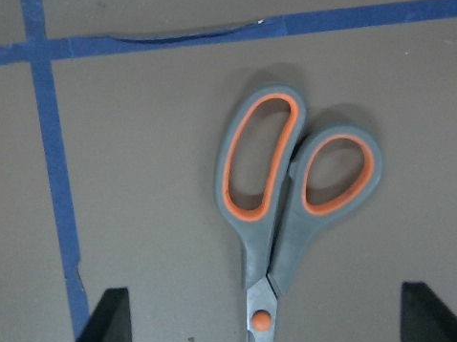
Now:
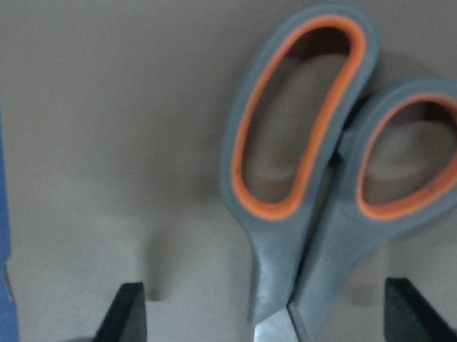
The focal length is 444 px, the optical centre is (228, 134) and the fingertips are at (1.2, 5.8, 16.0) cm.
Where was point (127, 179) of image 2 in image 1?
[154, 203]
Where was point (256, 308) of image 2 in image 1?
[246, 278]
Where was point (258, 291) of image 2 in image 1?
[247, 267]
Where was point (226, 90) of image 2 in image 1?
[214, 141]
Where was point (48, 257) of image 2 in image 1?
[106, 259]
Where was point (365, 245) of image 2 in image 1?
[312, 231]
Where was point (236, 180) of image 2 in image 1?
[226, 197]
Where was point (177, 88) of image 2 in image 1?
[182, 142]
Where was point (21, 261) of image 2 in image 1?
[88, 264]
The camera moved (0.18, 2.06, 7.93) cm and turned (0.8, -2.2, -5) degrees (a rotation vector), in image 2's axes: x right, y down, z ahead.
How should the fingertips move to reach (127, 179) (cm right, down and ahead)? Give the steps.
In image 1: (154, 203)
Lens distortion: small
Without the rotation = (154, 203) rotated by (-0.8, 2.2, 5) degrees = (165, 203)
Parallax in x = 165 − 127 = 38 px
Pixels from centre = 165 − 228 = -63 px
Depth = (focal length × move right − pixels from centre × move ahead) / parallax = (444 × 0.18 − (-63) × 7.93) / 38 = (79.92 − (-499.59)) / 38 = 579.51 / 38 = 15.3 cm
Right of the camera = (x − centre x) × depth / focal length = (127 − 228) × 15.3 / 444 = -3.5 cm
Down from the camera = (y − centre y) × depth / focal length = (179 − 134) × 15.3 / 444 = 1.6 cm
Offset = (right, down, depth) − fingertips = (-3.5, 1.6, 15.3) − (1.2, 5.8, 16.0) = (-4.7, -4.2, -0.7) cm
Between the fingers? no
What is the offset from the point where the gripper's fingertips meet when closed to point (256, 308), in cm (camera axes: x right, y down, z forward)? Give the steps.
In image 1: (246, 278)
Lens distortion: small
Without the rotation = (246, 278) rotated by (-0.8, 2.2, 5) degrees = (250, 287)
Parallax in y = 287 − 308 = -21 px
Pixels from centre = 287 − 134 = 153 px
Depth = (focal length × move down − pixels from centre × move ahead) / parallax = (444 × 2.06 − 153 × 7.93) / (-21) = (914.64 − 1213.29) / (-21) = -298.65 / (-21) = 14.2 cm
Right of the camera = (x − centre x) × depth / focal length = (256 − 228) × 14.2 / 444 = 0.9 cm
Down from the camera = (y − centre y) × depth / focal length = (308 − 134) × 14.2 / 444 = 5.6 cm
Offset = (right, down, depth) − fingertips = (0.9, 5.6, 14.2) − (1.2, 5.8, 16.0) = (-0.3, -0.2, -1.8) cm
Between the fingers? yes
